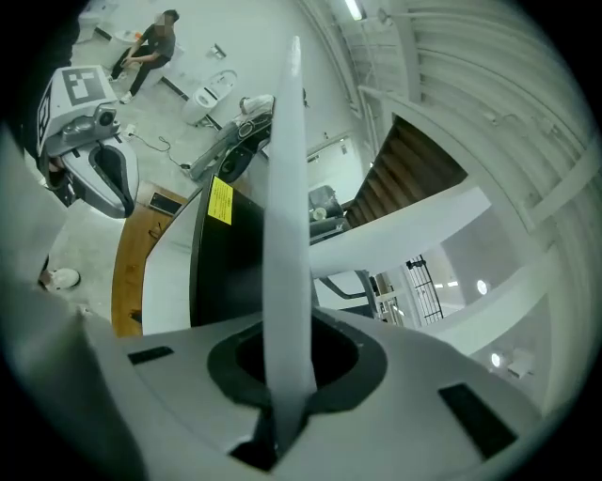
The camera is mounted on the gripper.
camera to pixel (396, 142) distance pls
It's about 166.6 centimeters away.
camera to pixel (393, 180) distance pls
It's about 196.4 centimeters away.
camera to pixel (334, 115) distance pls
It's about 240.6 centimeters away.
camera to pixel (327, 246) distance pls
It's about 123.8 centimeters away.
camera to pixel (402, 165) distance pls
It's about 175.3 centimeters away.
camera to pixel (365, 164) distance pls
It's about 350.5 centimeters away.
